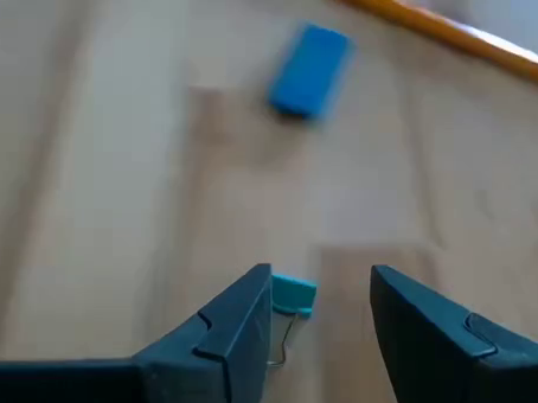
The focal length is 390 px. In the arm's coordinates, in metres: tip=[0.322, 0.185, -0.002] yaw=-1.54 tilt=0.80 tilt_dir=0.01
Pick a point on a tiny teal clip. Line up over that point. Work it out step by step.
Tiny teal clip: at (293, 294)
Where the gripper would land: (326, 283)
Error right in the picture ≈ -0.010 m
Error up in the picture ≈ -0.004 m
Picture right, in the arm's axes = (cos(yaw), sin(yaw)) = (cos(-1.54), sin(-1.54)) = (0.031, -1.000)
Picture up, in the arm's axes = (-sin(yaw), cos(yaw)) = (1.000, 0.031)
Move = error right × picture right + error up × picture up = -0.010 × (0.031, -1.000) + (-0.004) × (1.000, 0.031) = (-0.004, 0.010) m
Target = tip + move = (0.322, 0.185) + (-0.004, 0.010) = (0.318, 0.195) m
Length of the move = √((-0.004)² + 0.010²) = 0.011 m
Lined up to begin with (within 0.02 m)? 0.011 < 0.02, so yes
